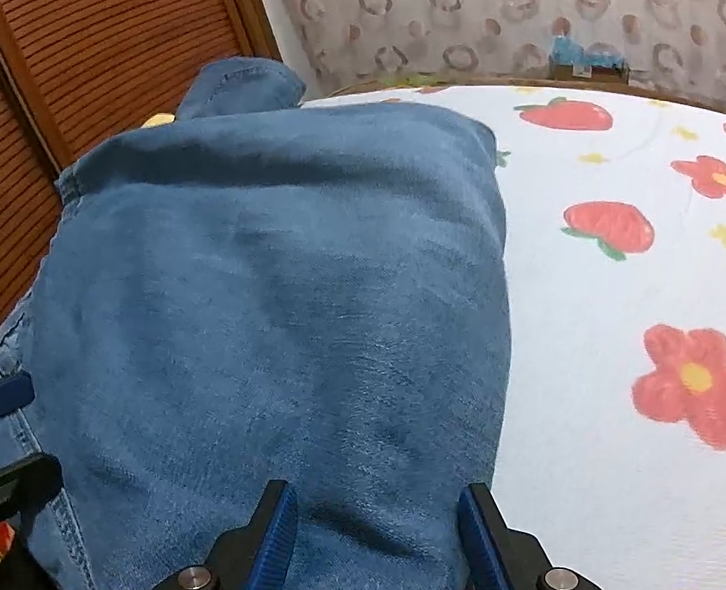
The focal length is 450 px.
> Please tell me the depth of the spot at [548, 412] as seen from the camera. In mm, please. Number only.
136
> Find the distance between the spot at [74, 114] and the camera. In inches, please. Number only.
29.0
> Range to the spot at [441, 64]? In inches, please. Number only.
74.6
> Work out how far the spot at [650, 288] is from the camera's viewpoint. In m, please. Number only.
0.164
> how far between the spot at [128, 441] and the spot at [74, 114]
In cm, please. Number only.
89.8
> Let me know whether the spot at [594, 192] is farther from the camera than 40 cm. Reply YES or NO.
NO
